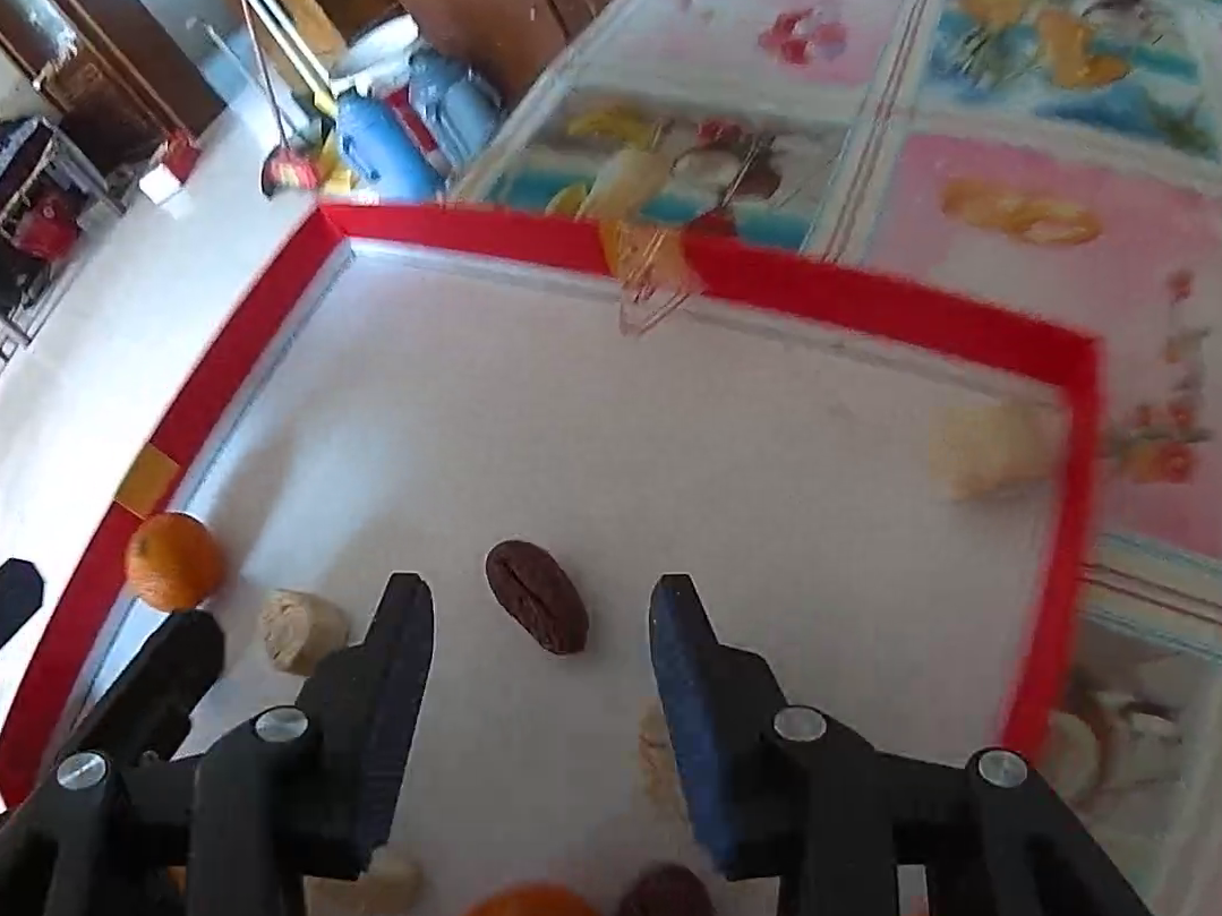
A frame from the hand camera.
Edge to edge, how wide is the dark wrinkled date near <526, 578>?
0.6 inches

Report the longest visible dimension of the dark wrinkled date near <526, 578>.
1.2 inches

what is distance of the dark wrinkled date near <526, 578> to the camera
6.2 inches

